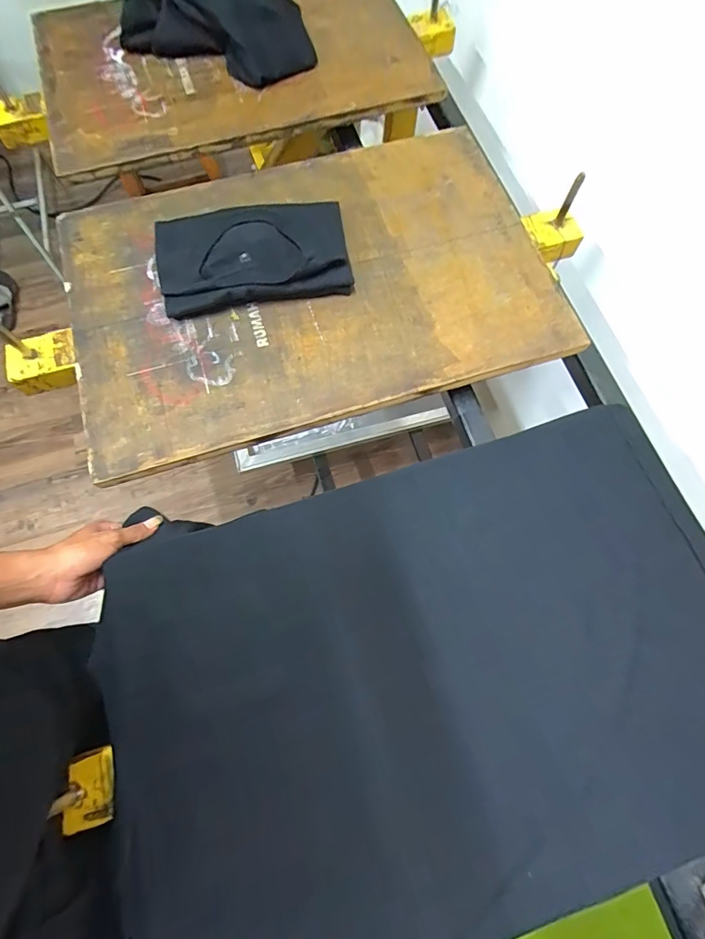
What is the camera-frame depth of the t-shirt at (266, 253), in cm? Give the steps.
Edge pixels: (156, 272), (346, 243)
Actual size across the line of sight ≈ 24.3 cm
Apparent size = √((346 - 156)² + (272 - 243)²) = 192 px
Focal length ≈ 450 px
Depth = focal length · actual size / apparent size = 450 · 24.3 / 192 = 57.0 cm
